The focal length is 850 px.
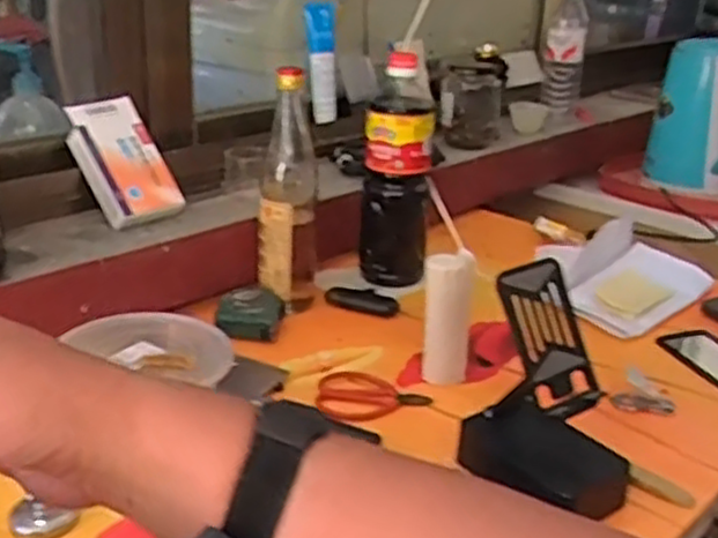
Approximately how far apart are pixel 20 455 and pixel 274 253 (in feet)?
1.971

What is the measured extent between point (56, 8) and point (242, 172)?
42.5 cm

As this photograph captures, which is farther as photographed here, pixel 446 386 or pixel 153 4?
pixel 153 4

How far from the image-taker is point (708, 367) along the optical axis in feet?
2.884

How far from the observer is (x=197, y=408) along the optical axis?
320 millimetres

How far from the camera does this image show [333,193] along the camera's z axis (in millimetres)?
1079

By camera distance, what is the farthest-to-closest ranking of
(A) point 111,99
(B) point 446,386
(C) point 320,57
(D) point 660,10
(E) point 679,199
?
(D) point 660,10, (E) point 679,199, (C) point 320,57, (A) point 111,99, (B) point 446,386

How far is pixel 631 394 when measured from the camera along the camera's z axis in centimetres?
79.9

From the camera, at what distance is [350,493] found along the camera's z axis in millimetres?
295

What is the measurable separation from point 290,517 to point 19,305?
544 mm

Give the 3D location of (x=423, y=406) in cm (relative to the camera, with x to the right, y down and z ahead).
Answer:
(5.9, 12.6, 78.0)

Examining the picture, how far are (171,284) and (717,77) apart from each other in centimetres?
90.3

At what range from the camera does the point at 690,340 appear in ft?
2.977

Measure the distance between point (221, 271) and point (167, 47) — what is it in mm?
258

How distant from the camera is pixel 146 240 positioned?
869mm

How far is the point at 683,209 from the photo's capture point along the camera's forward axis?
128.5 cm

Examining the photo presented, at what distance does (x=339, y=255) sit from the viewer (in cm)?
108.2

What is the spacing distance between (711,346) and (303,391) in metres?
0.432

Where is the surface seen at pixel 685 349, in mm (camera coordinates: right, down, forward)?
(344, 85, 906)

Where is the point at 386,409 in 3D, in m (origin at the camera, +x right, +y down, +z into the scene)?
(0.025, 0.129, 0.781)

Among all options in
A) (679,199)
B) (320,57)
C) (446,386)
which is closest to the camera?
(446,386)

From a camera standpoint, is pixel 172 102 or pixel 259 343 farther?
pixel 172 102
